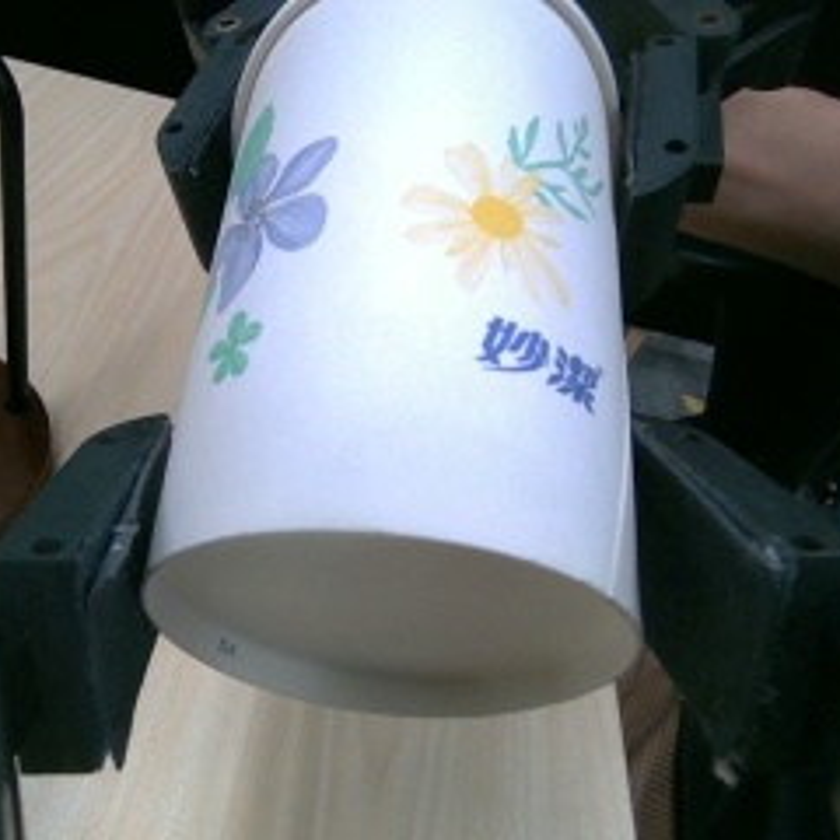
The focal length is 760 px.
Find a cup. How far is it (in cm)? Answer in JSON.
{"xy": [393, 572], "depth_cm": 6.9}
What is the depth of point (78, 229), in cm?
37.0
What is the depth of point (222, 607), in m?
0.081
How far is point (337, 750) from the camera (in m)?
0.203
